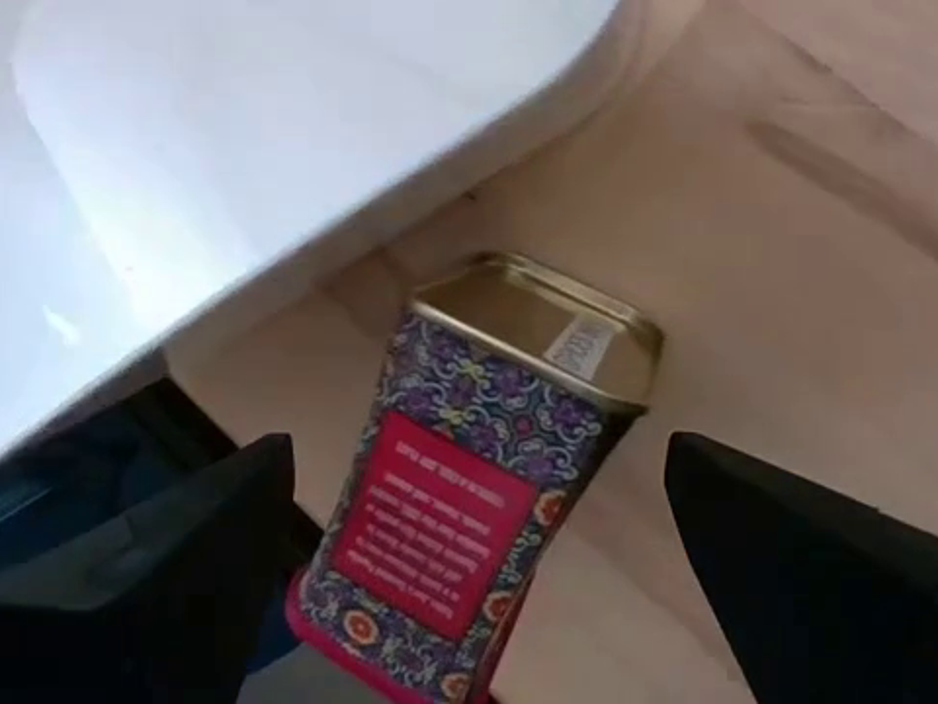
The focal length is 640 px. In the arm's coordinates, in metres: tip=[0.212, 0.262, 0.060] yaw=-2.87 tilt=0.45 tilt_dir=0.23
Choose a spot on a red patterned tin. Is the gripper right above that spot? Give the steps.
Red patterned tin: pixel (473, 491)
Spot straight below the gripper: (494, 462)
Error right in the picture ~ -0.002 m
Error up in the picture ~ -0.005 m
Picture right, in the arm's axes = (cos(yaw), sin(yaw)) = (cos(-2.87), sin(-2.87)) = (-0.963, -0.268)
Picture up, in the arm's axes = (-sin(yaw), cos(yaw)) = (0.268, -0.963)
Move = error right * picture right + error up * picture up = -0.002 * (-0.963, -0.268) + (-0.005) * (0.268, -0.963) = (0.001, 0.005) m
Target = tip + move = (0.212, 0.262) + (0.001, 0.005) = (0.213, 0.267) m
Length of the move = sqrt(0.001**2 + 0.005**2) = 0.005 m
Lined up (within 0.02 m)? 0.005 < 0.02, so yes
